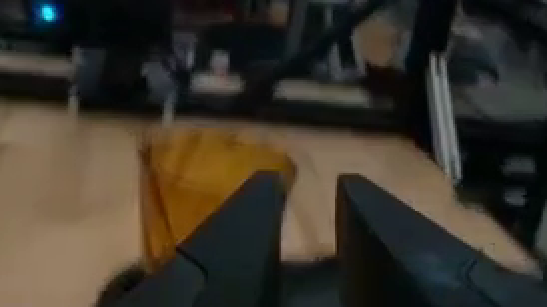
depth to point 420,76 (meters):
0.80
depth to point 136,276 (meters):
0.41
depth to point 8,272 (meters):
0.43
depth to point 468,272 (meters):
0.07
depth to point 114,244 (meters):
0.48
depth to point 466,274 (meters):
0.07
